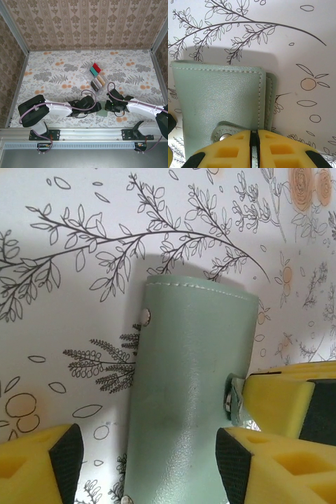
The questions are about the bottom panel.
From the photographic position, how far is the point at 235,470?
8.6 centimetres

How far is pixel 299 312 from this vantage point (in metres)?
0.21

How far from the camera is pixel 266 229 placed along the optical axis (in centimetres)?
16.6

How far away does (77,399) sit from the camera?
3.70 inches

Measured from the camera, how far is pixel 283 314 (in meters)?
0.19

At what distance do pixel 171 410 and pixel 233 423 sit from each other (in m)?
0.04

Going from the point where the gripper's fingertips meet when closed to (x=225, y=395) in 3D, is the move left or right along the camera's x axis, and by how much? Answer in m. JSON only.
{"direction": "right", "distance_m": 0.029}

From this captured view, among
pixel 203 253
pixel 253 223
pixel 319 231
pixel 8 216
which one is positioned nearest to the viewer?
pixel 8 216

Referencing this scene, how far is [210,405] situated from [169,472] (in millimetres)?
31

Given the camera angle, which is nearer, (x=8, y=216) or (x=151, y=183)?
(x=8, y=216)

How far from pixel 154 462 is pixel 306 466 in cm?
5.4

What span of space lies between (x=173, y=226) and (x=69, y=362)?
7.1cm

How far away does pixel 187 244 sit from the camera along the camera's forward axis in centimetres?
12.3

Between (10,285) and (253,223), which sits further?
(253,223)

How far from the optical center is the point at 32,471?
6.1cm

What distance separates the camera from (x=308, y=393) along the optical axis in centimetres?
10.7

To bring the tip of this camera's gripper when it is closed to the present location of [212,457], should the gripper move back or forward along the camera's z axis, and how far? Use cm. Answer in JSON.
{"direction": "forward", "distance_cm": 2.7}

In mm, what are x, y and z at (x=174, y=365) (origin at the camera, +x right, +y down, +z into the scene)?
(2, 11, 102)

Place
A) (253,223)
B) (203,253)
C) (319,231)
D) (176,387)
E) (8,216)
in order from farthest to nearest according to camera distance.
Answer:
(319,231) > (253,223) > (203,253) > (176,387) > (8,216)

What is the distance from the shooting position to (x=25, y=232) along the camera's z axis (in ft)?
0.26

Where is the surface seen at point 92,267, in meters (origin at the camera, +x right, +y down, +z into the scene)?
(-0.026, -0.024, 0.093)

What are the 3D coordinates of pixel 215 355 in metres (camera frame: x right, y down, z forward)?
(0.020, 0.008, 0.114)

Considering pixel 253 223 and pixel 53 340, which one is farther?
pixel 253 223

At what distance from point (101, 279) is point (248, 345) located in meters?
0.08

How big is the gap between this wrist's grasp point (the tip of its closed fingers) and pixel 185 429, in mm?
18

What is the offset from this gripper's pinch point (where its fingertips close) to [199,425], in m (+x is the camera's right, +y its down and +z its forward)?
(0.016, 0.002, 0.019)

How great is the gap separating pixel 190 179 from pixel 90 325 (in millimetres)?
80
